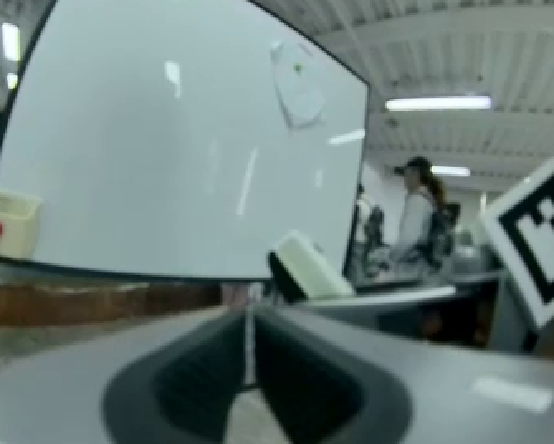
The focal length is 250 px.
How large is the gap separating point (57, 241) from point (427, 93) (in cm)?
382.0

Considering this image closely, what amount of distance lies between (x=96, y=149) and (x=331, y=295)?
0.59 m

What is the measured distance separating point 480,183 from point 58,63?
6.46 m

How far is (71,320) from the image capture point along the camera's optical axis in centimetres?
139.7

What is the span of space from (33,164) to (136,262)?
342 mm

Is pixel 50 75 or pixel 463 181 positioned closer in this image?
pixel 50 75

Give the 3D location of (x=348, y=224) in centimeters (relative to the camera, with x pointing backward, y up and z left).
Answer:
(-110.0, -1.5, -31.4)

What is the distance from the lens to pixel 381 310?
13.1cm

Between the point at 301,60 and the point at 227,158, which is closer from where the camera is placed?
the point at 227,158

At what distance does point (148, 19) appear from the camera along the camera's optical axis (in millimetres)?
467

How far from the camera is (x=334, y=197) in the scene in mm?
1011

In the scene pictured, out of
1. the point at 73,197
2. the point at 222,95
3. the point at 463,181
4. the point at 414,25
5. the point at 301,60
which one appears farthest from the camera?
the point at 463,181

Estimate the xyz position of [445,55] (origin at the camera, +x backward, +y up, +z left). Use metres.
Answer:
(-2.085, 1.702, -1.877)

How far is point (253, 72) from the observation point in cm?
69.1

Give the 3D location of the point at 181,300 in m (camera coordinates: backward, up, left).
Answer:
(-2.009, -0.686, 0.797)

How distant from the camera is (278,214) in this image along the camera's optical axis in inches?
33.07

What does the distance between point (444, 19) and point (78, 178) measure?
2.71 metres

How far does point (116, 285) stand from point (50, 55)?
5.550 feet

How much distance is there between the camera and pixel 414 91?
2.87 m

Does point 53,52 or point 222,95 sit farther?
point 222,95

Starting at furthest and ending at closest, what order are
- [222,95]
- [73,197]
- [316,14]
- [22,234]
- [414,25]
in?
[316,14], [414,25], [222,95], [73,197], [22,234]

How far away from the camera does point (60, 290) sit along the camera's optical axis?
1322mm

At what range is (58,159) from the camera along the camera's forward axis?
1.395 feet
